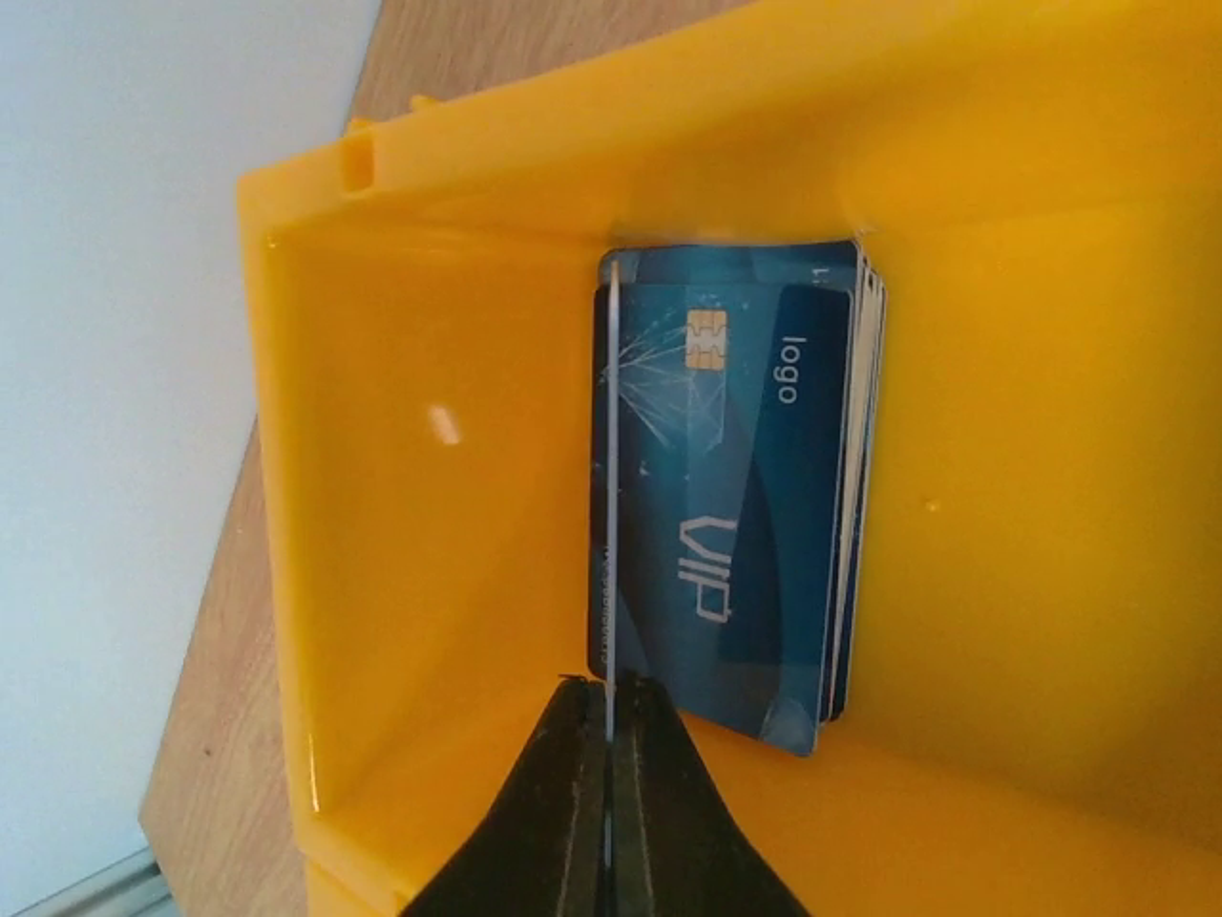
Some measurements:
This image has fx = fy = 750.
viewer distance to the blue VIP card seen at x=732, y=358 (millimeters)	134
the blue VIP card seen at x=732, y=358 end-to-end length (millimeters)	90
